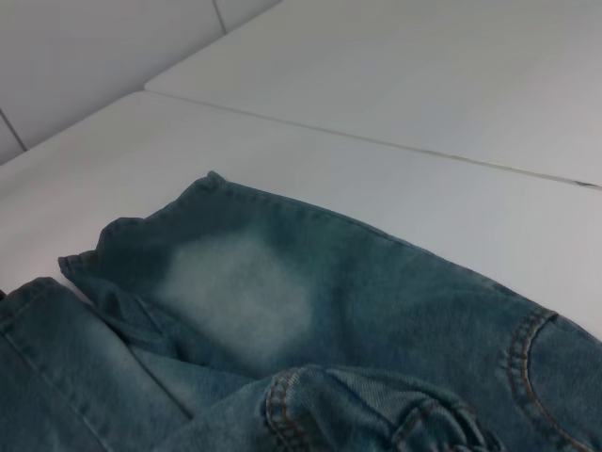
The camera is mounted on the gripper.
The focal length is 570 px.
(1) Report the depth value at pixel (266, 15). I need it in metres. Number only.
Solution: 1.035
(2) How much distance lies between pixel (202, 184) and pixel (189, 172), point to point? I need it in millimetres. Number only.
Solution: 59
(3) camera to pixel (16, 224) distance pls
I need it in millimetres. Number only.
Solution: 657
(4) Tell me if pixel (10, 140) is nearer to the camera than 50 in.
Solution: yes
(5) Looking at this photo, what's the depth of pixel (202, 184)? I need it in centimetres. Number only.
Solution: 58.2
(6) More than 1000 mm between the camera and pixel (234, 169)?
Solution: no
